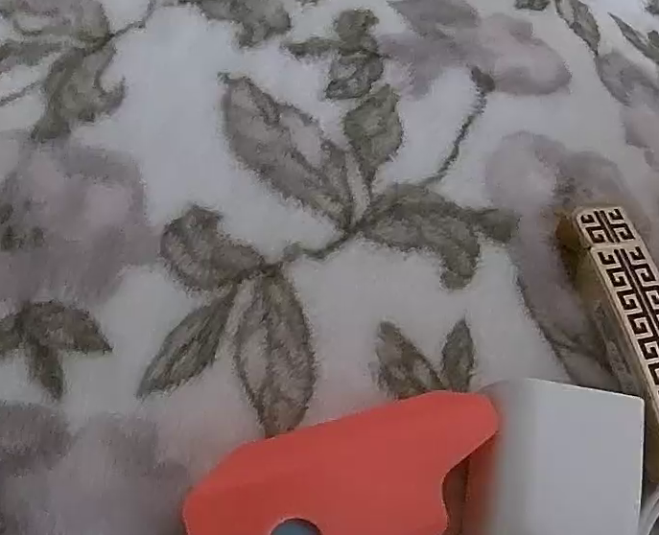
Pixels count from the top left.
Question: Give the depth of pixel (276, 263) relative to the camera.
Answer: 0.151 m.

Question: Tell me the distance between the camera and pixel (282, 215).
Answer: 0.157 m.

Question: How far is pixel (640, 516) from me, looking through this camera?
Answer: 0.127 m.

Question: Estimate the true distance between pixel (282, 215) and pixel (224, 501).
Answer: 0.078 m.

